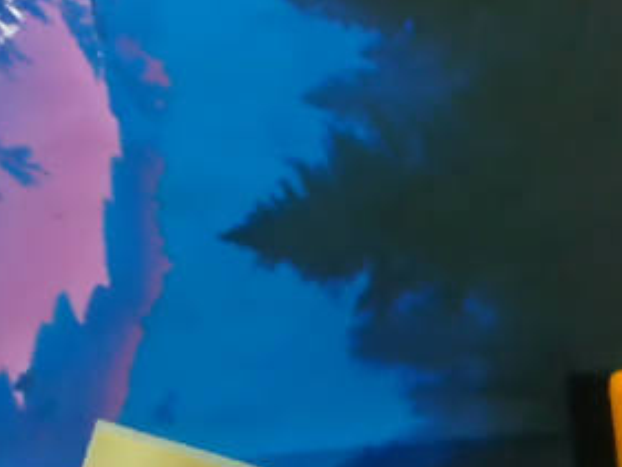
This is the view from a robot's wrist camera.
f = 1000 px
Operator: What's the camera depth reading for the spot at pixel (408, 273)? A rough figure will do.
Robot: 35 centimetres
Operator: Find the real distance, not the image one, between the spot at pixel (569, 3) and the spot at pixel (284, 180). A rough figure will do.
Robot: 12 centimetres
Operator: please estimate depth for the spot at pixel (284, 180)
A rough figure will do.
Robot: 35 centimetres
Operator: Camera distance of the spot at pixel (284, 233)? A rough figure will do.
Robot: 35 centimetres
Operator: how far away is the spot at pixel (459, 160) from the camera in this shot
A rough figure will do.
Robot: 36 centimetres
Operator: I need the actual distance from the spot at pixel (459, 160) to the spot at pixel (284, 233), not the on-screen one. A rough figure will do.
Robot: 7 centimetres
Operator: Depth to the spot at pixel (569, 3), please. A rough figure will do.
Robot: 38 centimetres
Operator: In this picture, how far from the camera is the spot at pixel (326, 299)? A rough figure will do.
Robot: 35 centimetres
